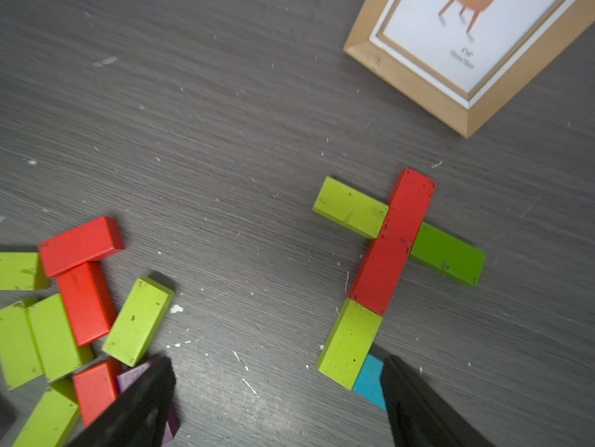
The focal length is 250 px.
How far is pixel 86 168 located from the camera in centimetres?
23.1

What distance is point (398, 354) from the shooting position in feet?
0.723

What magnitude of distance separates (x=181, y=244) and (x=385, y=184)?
0.198 m

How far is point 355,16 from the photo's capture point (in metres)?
0.268

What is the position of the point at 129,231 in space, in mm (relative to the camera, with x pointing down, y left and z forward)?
(7, 157, 224)

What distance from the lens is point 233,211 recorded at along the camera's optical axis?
0.231 m

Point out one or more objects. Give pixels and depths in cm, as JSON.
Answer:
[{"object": "teal block", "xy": [369, 381], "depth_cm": 20.4}]

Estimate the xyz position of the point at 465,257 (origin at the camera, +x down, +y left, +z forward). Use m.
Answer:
(0.027, -0.142, 0.222)

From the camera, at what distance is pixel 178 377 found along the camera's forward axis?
20.7 centimetres

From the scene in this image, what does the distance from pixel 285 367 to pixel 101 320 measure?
0.158 metres

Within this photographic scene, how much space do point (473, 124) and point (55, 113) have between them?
1.319 ft

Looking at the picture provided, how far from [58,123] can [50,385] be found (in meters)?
0.226

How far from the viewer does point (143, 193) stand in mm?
230

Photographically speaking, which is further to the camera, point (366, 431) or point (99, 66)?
point (99, 66)

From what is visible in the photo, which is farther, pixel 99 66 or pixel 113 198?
pixel 99 66

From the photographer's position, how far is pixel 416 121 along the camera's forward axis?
0.253 m

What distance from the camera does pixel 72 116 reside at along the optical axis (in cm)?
23.9
